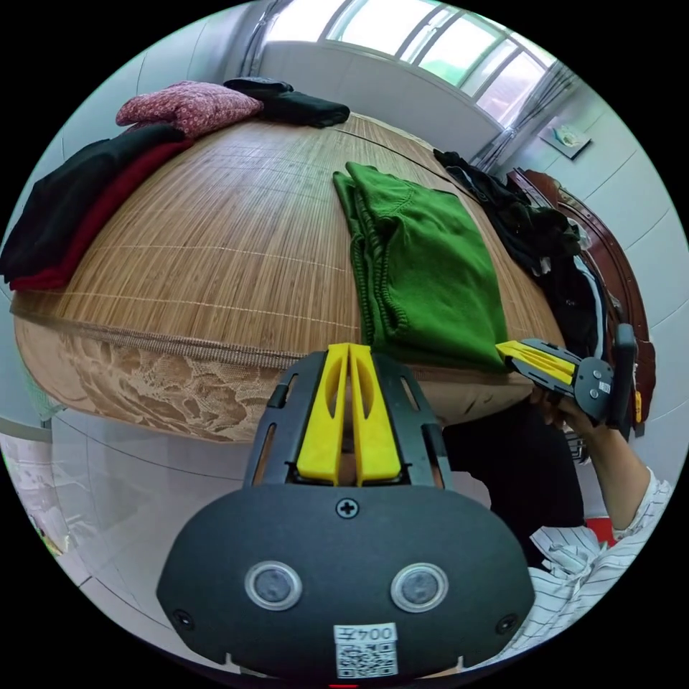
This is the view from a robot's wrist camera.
[request] In this picture, how far from the camera is the bed at (200, 237)? Reply in plain English.
[reply] From the viewpoint of this photo, the bed at (200, 237) is 23.1 centimeters away.
[request] Depth estimate for pixel (384, 331), please. Reply in plain English.
[reply] The range from the camera to pixel (384, 331) is 24.6 centimeters.
[request] What distance is the sweater at (423, 273) from the camera at? Reply in plain English.
[reply] The distance between the lens and the sweater at (423, 273) is 31.7 centimeters.
